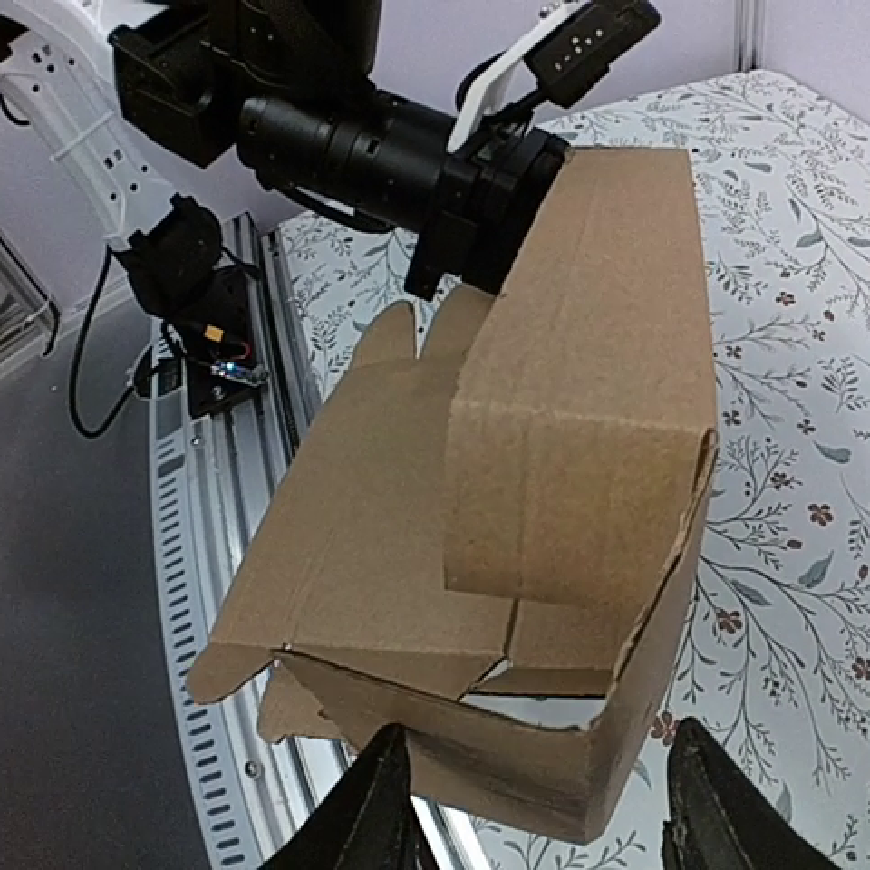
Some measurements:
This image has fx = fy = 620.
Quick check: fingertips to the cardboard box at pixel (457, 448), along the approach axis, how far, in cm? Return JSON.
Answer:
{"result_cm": 3.9}
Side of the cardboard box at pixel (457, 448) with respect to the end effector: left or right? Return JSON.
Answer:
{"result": "left"}
